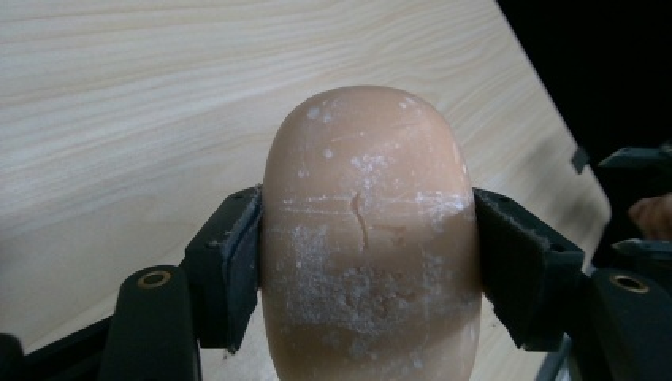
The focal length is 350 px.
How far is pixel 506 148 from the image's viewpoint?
355 mm

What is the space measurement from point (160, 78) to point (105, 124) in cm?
3.9

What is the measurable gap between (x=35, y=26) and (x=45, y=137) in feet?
0.18

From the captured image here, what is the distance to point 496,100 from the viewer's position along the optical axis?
37.4 centimetres

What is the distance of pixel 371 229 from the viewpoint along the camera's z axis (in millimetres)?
76

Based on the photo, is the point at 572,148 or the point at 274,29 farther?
the point at 572,148

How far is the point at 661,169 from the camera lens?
31.1cm

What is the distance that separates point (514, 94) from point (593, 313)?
0.40 meters

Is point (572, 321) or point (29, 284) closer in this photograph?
point (572, 321)

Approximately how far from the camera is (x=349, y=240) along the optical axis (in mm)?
76

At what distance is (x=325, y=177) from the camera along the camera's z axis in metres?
0.08

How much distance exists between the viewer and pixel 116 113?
16.9 centimetres

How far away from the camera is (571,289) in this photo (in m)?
0.07

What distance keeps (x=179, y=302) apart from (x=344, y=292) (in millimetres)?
33

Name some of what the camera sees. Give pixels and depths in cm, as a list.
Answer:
- tan oval bar [365, 183]: 7.8 cm

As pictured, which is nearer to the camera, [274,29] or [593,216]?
[274,29]

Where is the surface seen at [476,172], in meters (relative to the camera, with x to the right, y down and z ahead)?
(0.128, -0.017, 0.315)

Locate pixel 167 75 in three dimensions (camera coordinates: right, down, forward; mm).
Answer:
(-93, -63, 188)
